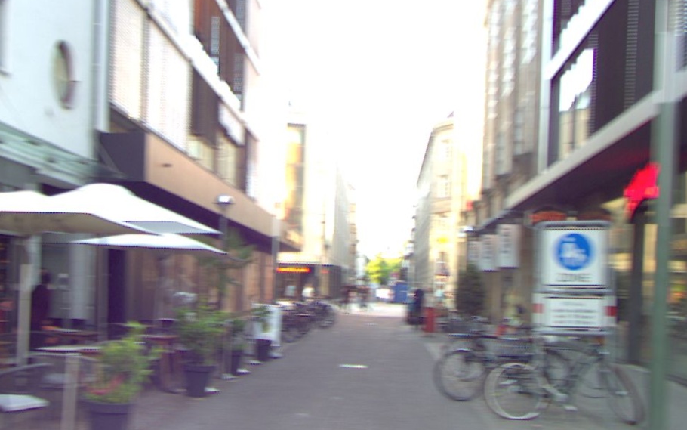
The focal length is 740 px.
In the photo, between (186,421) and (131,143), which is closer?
(186,421)

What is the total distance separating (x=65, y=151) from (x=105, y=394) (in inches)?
367

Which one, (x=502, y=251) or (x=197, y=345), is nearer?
(x=197, y=345)

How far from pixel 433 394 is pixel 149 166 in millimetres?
8808

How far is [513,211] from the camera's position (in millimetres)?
27892

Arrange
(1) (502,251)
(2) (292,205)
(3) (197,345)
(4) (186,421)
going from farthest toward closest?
(2) (292,205) → (1) (502,251) → (3) (197,345) → (4) (186,421)

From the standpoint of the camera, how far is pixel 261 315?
635 inches

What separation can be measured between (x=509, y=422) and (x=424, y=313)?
17888mm

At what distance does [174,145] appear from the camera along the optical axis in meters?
22.7

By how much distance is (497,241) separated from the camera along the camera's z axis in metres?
27.1

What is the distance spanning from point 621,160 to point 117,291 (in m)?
11.6

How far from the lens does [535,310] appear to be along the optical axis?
7992 mm

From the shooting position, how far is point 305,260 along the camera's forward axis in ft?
240

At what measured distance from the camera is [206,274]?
18283 millimetres

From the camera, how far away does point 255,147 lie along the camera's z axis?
36.6 meters

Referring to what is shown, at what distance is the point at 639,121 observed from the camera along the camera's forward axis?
1247 cm

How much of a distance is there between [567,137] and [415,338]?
6508 mm

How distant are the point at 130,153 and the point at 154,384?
722cm

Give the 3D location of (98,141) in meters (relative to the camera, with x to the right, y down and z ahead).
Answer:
(-5.34, -1.55, 15.79)

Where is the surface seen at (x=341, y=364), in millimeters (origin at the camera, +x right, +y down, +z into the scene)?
(-63, 2817, 14592)

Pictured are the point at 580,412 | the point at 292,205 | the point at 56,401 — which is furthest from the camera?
the point at 292,205

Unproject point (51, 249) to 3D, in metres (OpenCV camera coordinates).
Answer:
(-6.42, 0.68, 15.66)

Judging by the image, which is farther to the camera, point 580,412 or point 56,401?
point 580,412
